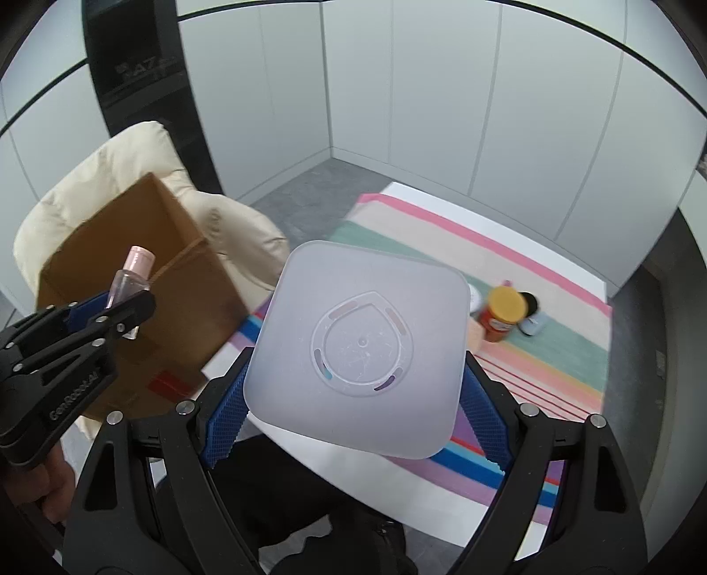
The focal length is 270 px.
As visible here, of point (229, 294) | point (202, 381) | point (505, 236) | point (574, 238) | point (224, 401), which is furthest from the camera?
point (574, 238)

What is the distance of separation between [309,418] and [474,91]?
3.934 ft

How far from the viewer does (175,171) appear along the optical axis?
51.0 cm

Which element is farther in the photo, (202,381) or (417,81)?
(417,81)

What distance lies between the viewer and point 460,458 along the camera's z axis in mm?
254

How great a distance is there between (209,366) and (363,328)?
1.098 feet

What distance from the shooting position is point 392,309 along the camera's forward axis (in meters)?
0.102

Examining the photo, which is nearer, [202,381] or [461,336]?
[461,336]

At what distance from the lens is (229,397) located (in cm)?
7.8

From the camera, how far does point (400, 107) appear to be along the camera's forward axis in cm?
110.3

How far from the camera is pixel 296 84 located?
1.119 metres

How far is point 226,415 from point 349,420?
0.043 meters

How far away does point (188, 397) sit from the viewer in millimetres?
349

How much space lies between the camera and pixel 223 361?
0.342m

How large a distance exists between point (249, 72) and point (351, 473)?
4.549 feet

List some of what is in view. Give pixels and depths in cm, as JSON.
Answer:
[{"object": "white table", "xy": [398, 487], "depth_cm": 24.0}, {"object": "frosted square plastic container", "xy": [363, 345], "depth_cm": 9.8}, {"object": "box", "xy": [177, 283], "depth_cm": 24.6}, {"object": "orange-lidded jar", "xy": [502, 314], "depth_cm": 30.8}]

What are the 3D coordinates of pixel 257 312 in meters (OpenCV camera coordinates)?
(-0.144, 0.051, 0.387)

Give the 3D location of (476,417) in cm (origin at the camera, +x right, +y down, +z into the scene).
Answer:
(4.3, 4.9, 8.0)
